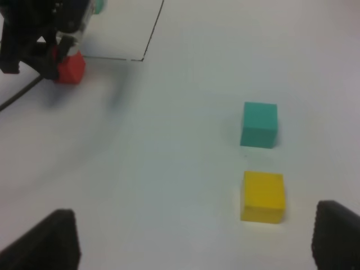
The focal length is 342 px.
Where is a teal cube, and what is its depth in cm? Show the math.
Position in the image: (259, 124)
Opposite edges: (258, 147), (263, 103)
Size in the image = √((263 − 258)² + (147 − 103)²) = 44 px
Physical size ≈ 5.4 cm
Distance from the camera = focal length × physical size ÷ size in the image = 342 × 5.4 ÷ 44 = 42.0 cm
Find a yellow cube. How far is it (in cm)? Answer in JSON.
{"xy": [263, 196], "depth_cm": 34.6}
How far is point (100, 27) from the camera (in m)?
0.59
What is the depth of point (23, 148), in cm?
43.5
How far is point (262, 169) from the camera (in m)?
0.41
